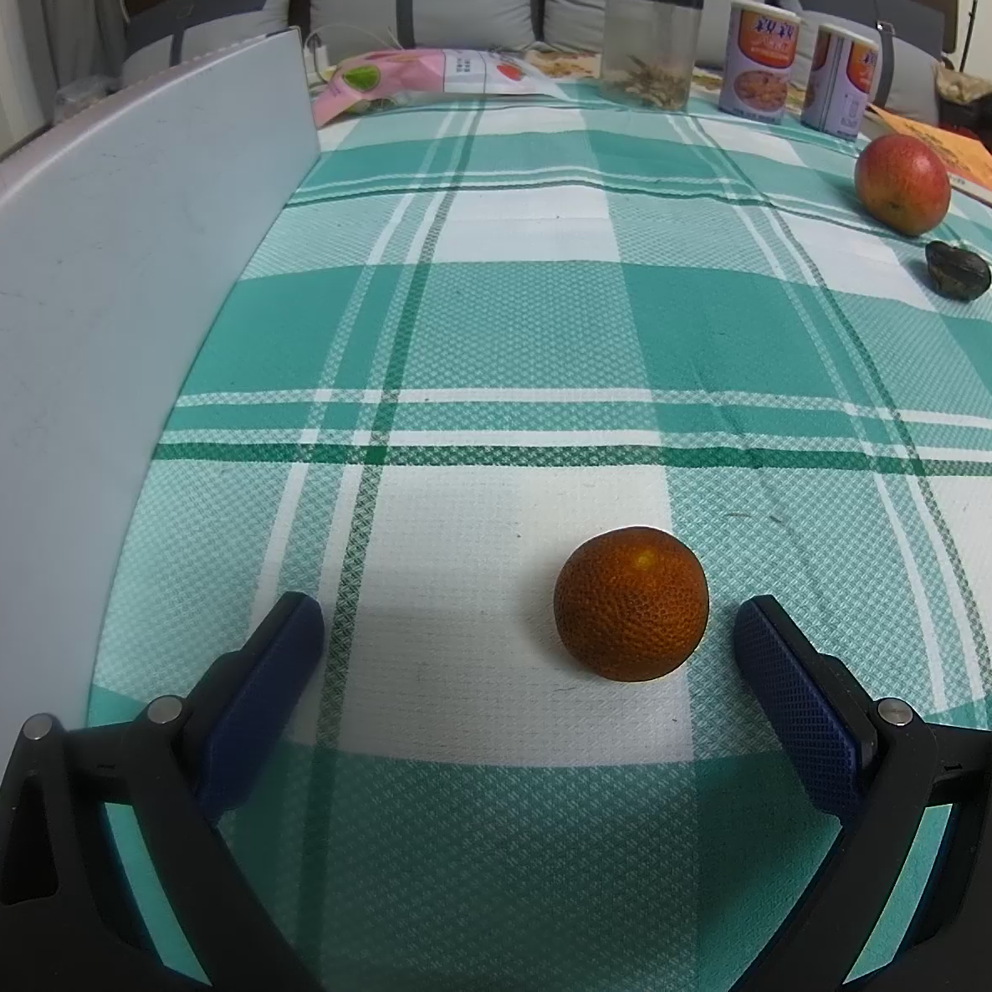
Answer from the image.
(1) Which fits the blank to make this true, farther from or closer to: 'the shiny red apple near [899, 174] is ___ the camera than the small orange fruit near [630, 593]'?
Solution: Farther from.
(2) With a depth crop keeping only points closer than some threshold, which of the shiny red apple or the small orange fruit near [630, 593] could be kept while the other is removed?
Solution: The small orange fruit.
(3) Turn this picture upside down. Is the small orange fruit near [630, 593] then on the right or left of the shiny red apple?
Solution: Right.
(4) Seen through the front of a slide of this image, which side holds the shiny red apple, left or right?
Solution: Right.
